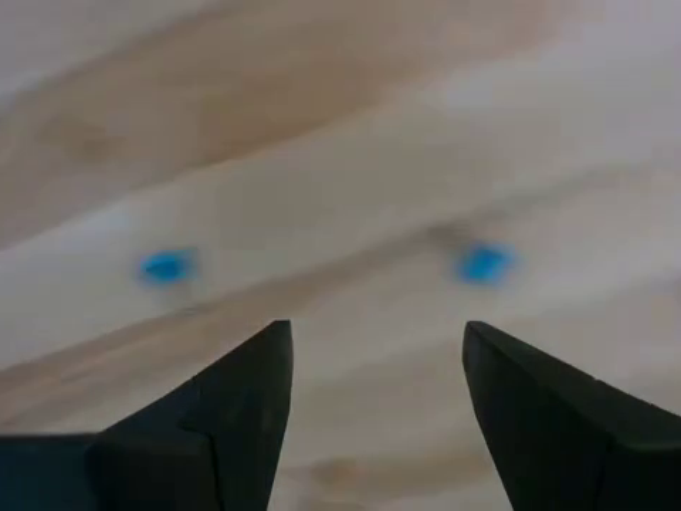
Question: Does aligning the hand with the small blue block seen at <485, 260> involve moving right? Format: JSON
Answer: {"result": true}

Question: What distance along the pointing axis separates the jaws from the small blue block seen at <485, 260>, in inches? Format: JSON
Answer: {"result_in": 2.4}

